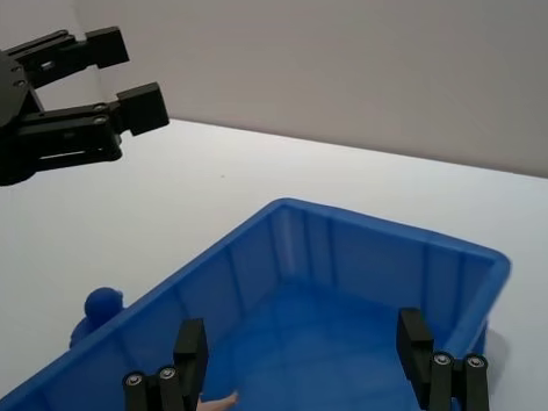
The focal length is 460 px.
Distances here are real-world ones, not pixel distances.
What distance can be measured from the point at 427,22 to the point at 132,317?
419mm

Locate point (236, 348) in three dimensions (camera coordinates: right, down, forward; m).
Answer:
(-0.026, 0.101, 0.323)

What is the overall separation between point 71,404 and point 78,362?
0.022 metres

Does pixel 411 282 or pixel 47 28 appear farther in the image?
pixel 47 28

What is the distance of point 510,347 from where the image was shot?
0.298m

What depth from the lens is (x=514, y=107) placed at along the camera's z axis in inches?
18.44

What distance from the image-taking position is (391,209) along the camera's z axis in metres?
0.462

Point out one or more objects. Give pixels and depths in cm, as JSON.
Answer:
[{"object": "toy animal", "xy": [215, 409], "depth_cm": 25.1}, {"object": "dark-blue toy", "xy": [102, 304], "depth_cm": 33.1}]

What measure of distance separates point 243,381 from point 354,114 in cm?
39.4

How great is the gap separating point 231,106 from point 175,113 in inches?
5.50

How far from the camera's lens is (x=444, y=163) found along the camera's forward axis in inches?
20.98

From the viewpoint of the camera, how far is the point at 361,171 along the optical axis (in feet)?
1.779

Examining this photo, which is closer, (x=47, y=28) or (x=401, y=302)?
(x=401, y=302)

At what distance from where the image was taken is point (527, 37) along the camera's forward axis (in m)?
0.433

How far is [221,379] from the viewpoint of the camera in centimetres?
30.1

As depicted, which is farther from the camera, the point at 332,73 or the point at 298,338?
the point at 332,73

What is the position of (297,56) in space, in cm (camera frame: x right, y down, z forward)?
(3.2, -19.5, 60.0)

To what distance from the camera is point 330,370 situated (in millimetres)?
298
